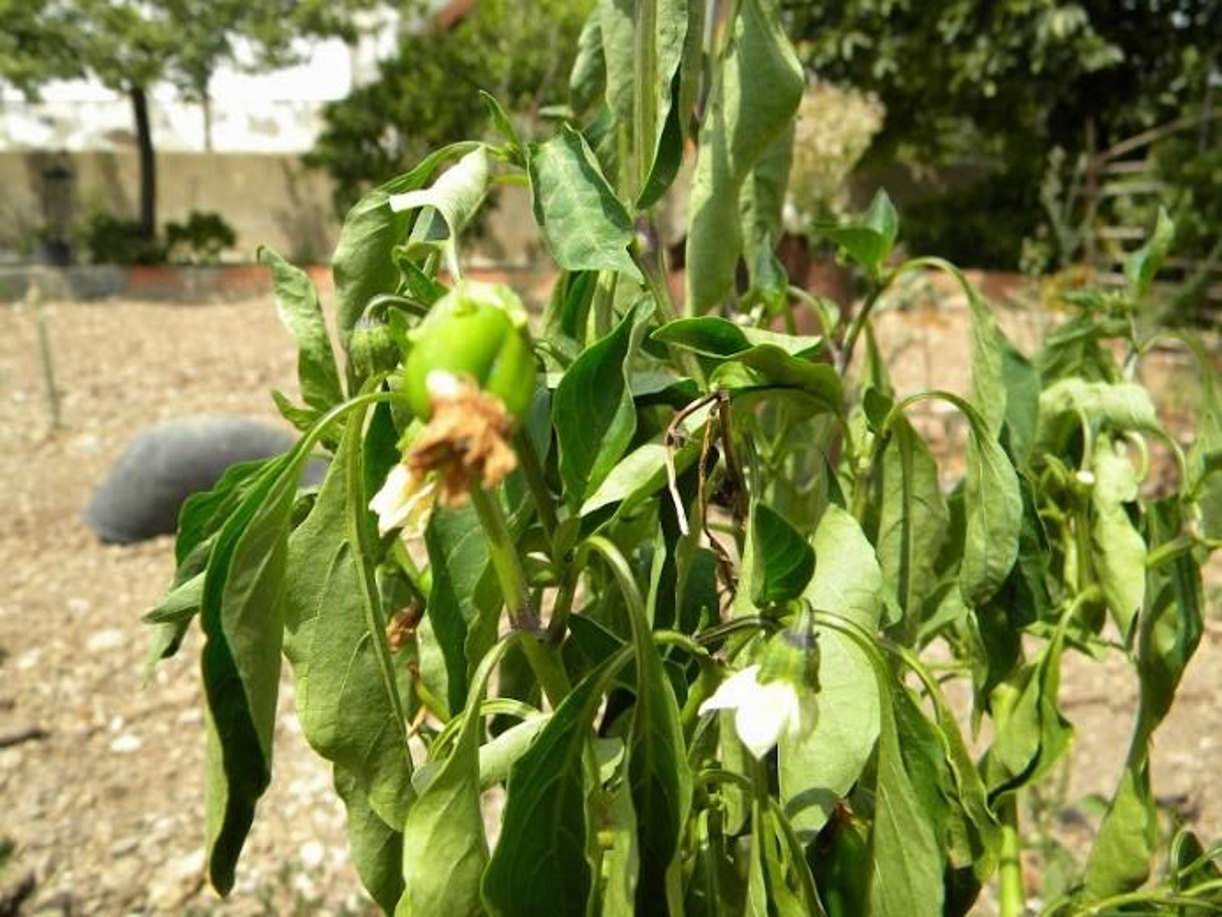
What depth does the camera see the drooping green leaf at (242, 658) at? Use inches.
Its depth is about 14.2 inches.

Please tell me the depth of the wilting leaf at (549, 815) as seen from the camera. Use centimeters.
Approximately 39.2 centimeters.

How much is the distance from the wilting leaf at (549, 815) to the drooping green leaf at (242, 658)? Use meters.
It's about 0.080 meters.

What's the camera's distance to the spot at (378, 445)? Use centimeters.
It's about 43.0 centimeters away.

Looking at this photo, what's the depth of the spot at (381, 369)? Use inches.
Roughly 16.1 inches from the viewpoint.

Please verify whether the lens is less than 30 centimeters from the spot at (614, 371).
No.

